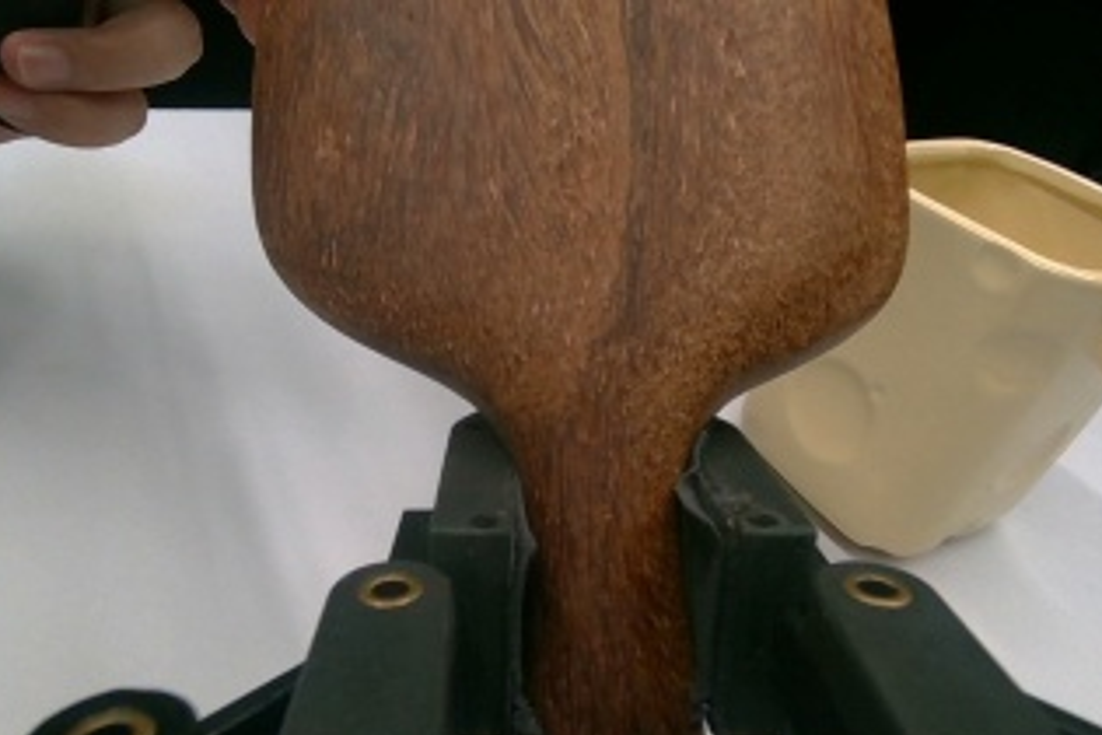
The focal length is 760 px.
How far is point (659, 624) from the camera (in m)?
0.08
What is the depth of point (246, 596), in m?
0.21
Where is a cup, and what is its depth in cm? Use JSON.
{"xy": [925, 421], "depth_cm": 21.1}
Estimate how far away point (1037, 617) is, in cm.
24.2
